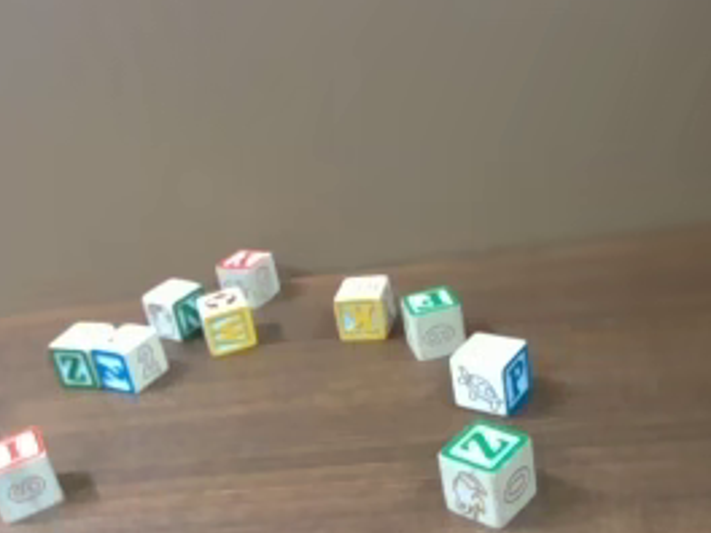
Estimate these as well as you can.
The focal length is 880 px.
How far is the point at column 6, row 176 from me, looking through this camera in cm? 64
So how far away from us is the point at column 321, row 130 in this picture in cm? 61
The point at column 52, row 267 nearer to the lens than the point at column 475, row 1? No.
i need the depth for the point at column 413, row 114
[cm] 59
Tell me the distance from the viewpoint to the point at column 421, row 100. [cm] 59
